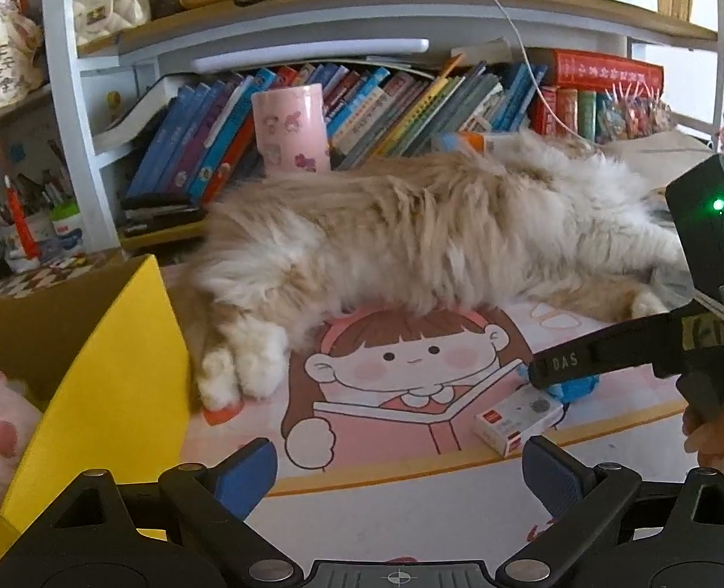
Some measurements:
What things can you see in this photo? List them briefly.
A fluffy animal, a shelf of books, a pink cup, a yellow box, a small white box, a desk mat and some black gripper parts.

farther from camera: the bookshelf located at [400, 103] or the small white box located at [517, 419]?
the bookshelf

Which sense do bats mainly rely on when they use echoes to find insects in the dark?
They mainly rely on hearing, listening for the echoes of their own calls.

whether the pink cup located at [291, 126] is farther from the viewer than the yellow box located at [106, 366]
yep

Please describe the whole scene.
A fluffy cream and tan animal is stretched out across a desk covered with a cartoon mat, in front of a shelf full of books. A yellow box stands on the left, and a small white box lies on the mat to the right. Black gripper parts show along the bottom, and a hand holds another black device at the right edge.

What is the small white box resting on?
The cartoon desk mat.

